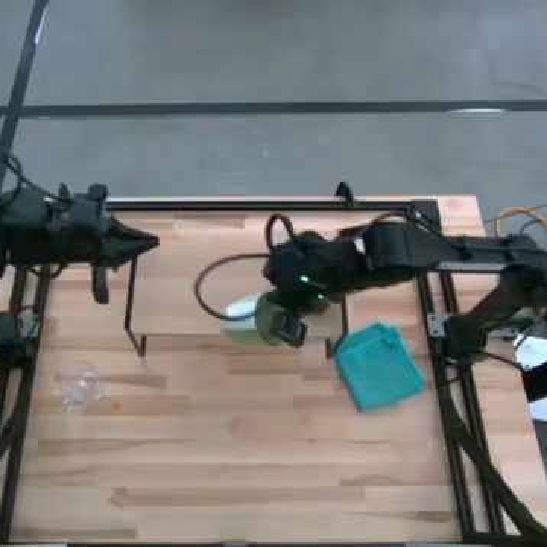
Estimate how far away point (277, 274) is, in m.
0.672
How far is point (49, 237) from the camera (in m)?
0.687
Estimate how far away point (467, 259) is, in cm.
59.7
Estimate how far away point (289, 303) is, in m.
0.719
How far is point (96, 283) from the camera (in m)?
0.656
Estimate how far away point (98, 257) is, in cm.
70.6
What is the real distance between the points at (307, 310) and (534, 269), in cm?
29.8
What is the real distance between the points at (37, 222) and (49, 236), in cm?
5.5
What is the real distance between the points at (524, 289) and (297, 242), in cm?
31.7
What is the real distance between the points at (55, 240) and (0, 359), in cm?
37.1
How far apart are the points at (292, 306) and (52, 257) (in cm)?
35.6
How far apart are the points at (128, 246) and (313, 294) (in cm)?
27.8
